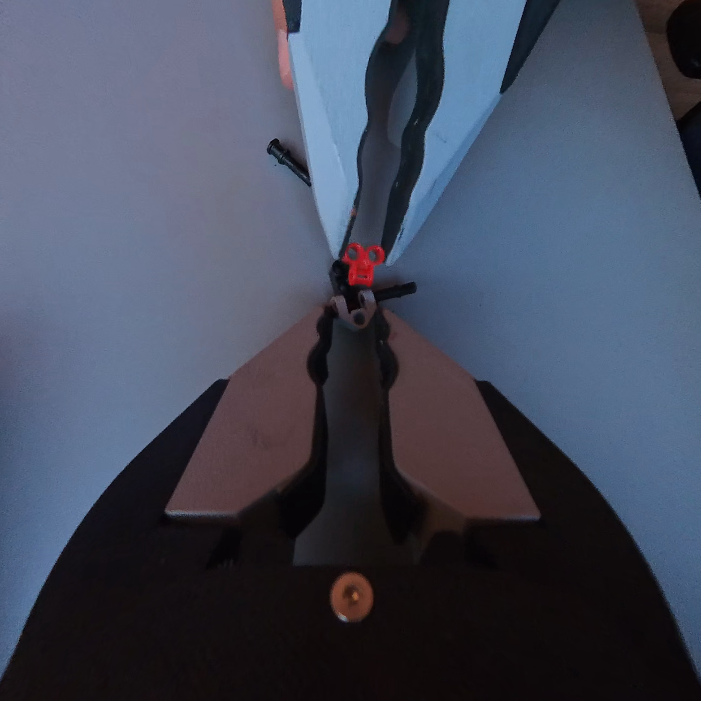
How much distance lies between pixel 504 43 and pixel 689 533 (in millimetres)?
221

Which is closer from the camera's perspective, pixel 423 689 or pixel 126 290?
pixel 423 689

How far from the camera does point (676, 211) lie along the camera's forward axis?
20.7 cm

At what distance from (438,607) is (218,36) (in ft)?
0.762

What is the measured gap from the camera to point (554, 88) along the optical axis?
0.206m

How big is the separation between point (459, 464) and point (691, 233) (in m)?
0.239

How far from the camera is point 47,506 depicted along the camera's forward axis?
124 mm

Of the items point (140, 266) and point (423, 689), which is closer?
point (423, 689)

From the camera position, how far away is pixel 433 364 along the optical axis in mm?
100

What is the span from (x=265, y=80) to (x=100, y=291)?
12.4cm

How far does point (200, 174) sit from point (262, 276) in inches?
2.09

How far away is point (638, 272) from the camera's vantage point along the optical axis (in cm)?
19.3

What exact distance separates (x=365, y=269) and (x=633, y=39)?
26.2 cm

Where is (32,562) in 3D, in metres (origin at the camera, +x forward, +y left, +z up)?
(0.121, 0.104, -0.069)

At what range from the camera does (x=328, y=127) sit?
0.107 meters

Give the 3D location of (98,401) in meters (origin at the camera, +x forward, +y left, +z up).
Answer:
(0.133, 0.092, -0.018)

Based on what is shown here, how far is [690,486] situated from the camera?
0.174m

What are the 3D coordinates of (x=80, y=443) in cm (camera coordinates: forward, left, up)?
(13.0, 9.5, -3.3)

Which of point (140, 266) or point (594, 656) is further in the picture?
point (140, 266)

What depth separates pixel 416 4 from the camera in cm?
14.8

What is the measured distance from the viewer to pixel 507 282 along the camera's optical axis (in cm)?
17.6
